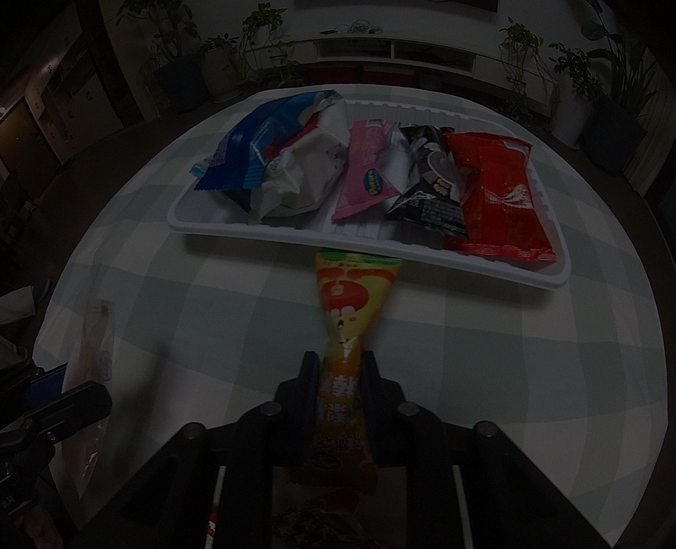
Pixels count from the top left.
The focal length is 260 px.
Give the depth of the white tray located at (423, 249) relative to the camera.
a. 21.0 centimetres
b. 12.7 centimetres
b
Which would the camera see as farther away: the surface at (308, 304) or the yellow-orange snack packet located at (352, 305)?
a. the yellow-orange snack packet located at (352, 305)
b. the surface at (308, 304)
b
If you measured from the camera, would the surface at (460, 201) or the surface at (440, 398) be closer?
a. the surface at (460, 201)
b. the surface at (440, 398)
b
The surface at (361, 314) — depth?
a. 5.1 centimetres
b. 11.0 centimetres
b
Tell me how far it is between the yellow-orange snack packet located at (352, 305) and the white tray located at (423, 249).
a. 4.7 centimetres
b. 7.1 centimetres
a
